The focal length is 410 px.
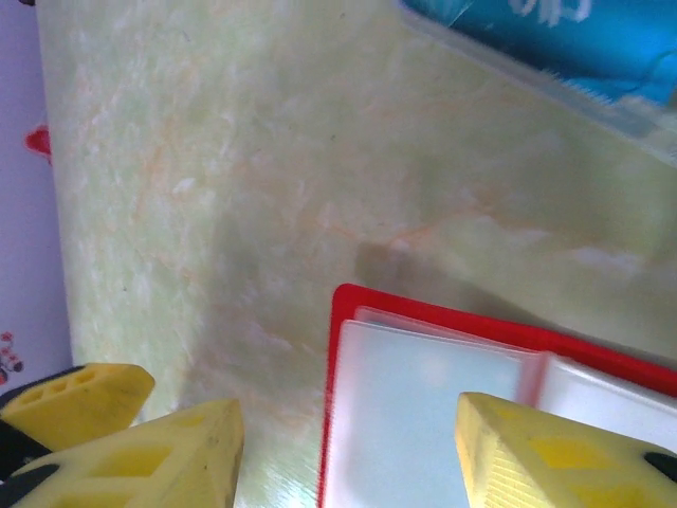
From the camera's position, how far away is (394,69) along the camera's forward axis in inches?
5.97

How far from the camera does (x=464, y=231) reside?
14.1cm

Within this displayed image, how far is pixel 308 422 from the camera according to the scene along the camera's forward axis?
0.686ft

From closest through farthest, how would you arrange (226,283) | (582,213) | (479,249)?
(582,213), (479,249), (226,283)

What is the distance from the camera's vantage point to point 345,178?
0.569 feet

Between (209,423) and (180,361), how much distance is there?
9.67 inches

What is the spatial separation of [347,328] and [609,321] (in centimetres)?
9.7

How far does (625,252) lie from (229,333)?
207 mm

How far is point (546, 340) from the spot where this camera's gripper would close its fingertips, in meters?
0.069

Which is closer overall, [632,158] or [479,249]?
[632,158]

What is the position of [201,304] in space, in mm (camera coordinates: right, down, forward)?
(-91, 32, 268)

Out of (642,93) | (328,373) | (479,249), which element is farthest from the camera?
(328,373)

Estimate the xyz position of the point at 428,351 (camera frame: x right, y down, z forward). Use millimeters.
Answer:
(31, 35, 148)

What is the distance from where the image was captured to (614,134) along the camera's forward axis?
10.9 cm

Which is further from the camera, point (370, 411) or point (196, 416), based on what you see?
point (370, 411)

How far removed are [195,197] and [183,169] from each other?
22mm

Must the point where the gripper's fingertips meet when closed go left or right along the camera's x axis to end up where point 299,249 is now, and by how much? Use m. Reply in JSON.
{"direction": "left", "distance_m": 0.022}

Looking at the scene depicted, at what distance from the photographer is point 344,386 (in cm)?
18.1

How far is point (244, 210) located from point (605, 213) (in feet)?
0.551

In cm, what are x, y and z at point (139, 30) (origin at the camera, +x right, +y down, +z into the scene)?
(-14.0, -15.5, 28.1)

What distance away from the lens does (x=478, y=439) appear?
0.079 metres

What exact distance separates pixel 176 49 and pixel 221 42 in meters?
0.050

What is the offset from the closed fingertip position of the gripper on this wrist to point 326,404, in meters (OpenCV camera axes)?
(-0.009, 0.036, 0.105)

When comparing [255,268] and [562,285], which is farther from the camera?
[255,268]

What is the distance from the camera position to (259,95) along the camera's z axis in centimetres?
20.4

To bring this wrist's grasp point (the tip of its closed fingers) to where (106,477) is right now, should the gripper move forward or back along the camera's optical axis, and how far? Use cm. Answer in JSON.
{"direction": "back", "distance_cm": 3.2}

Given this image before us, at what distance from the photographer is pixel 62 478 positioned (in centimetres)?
6.1
